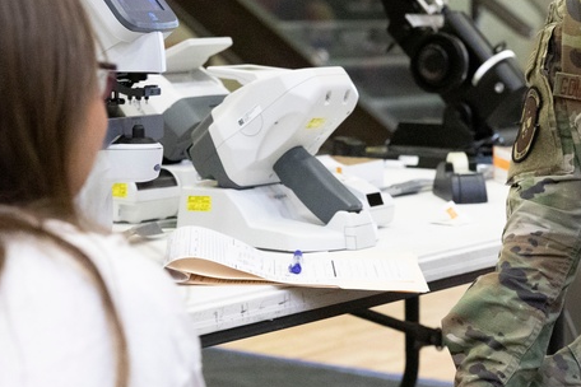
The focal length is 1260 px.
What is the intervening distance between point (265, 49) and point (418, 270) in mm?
3882

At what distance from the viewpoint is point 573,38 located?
1.60 meters

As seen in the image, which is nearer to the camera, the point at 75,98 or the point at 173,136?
the point at 75,98

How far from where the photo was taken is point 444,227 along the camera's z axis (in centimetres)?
189

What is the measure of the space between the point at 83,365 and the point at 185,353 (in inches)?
3.0

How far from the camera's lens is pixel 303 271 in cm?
154

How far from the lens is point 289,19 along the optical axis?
5.45 meters

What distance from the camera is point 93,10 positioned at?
1557mm

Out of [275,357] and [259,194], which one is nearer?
[259,194]

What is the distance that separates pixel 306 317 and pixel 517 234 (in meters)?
0.29

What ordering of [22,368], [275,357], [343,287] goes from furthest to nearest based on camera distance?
1. [275,357]
2. [343,287]
3. [22,368]

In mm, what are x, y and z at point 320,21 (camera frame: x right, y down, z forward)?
(133, -764, 5552)

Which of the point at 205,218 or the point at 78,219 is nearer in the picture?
the point at 78,219

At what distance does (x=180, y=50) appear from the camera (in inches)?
79.2

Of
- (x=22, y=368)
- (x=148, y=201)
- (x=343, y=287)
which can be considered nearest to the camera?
(x=22, y=368)

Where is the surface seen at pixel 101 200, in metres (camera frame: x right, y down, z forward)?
(-0.23, 0.01, 1.53)

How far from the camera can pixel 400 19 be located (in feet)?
9.36

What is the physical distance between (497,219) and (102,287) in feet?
4.06

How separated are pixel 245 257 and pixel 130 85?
0.31 meters

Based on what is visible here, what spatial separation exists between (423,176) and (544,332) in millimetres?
850

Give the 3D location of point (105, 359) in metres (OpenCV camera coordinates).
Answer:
(-0.11, 0.10, 0.78)

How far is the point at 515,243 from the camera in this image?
1553 millimetres

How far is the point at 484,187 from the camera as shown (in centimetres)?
210
